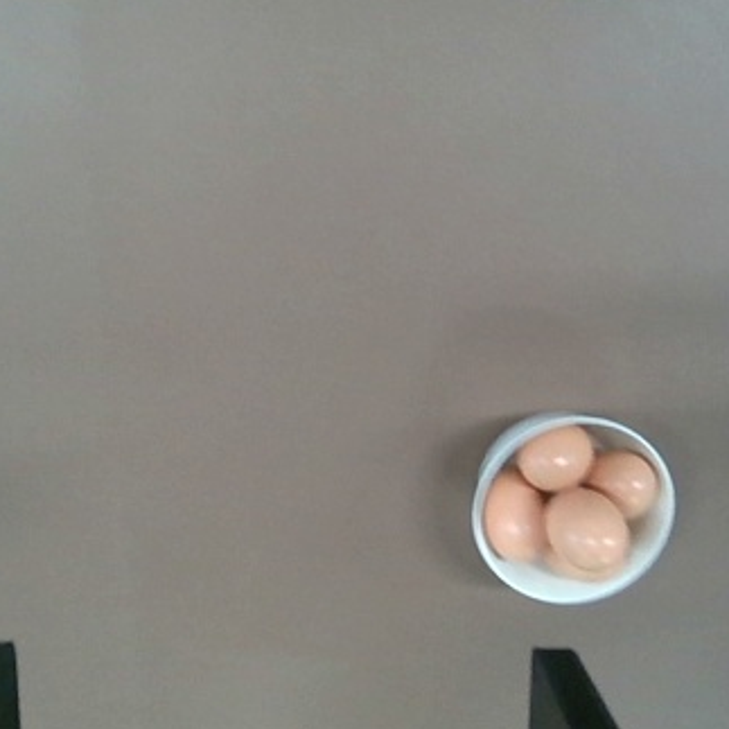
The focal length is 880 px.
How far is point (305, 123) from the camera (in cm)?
49.9
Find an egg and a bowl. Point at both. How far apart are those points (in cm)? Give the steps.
Egg: at (556, 459), depth ≈ 50.9 cm
Bowl: at (653, 527), depth ≈ 53.0 cm
Difference in the image plane ≈ 7.8 cm
Depth difference = 53.0 - 50.9 = 2.1 cm
Straight-line distance = √(difference in the image plane² + depth difference²) = √(7.8² + 2.1²) = 8.1 cm
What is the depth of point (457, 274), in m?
0.524
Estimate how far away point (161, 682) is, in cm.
58.4
